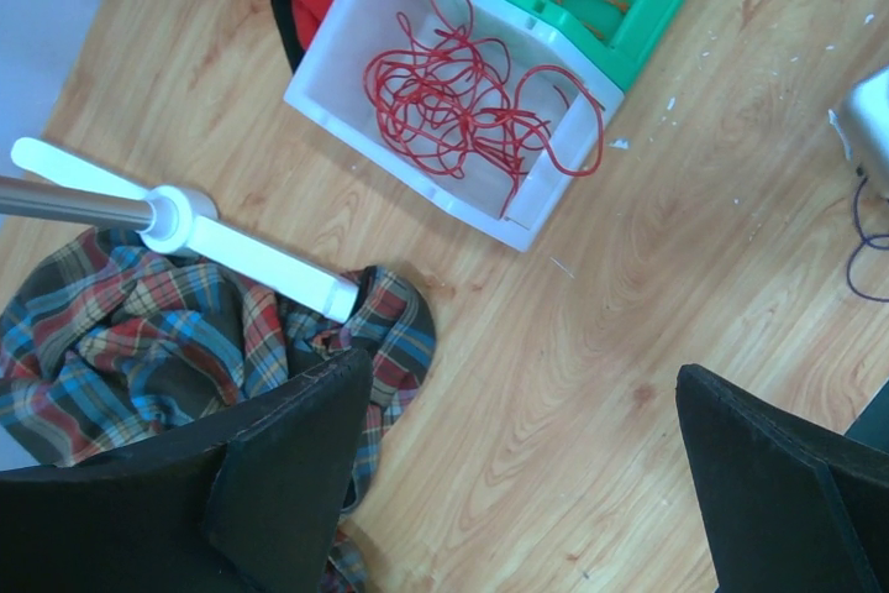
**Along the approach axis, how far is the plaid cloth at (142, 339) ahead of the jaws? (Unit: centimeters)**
14.4 cm

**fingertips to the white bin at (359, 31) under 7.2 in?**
No

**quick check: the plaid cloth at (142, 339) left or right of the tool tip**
Left

